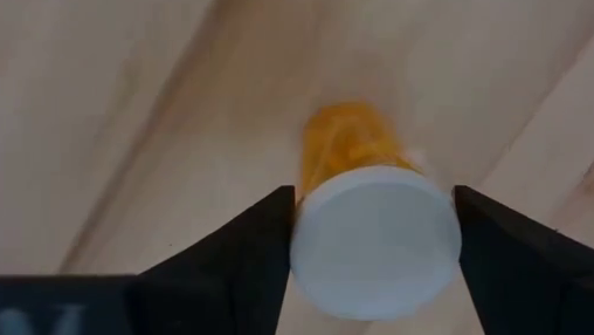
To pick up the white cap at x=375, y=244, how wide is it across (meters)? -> About 0.043 m across.
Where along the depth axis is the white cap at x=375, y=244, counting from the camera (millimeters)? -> Maybe 95 mm.
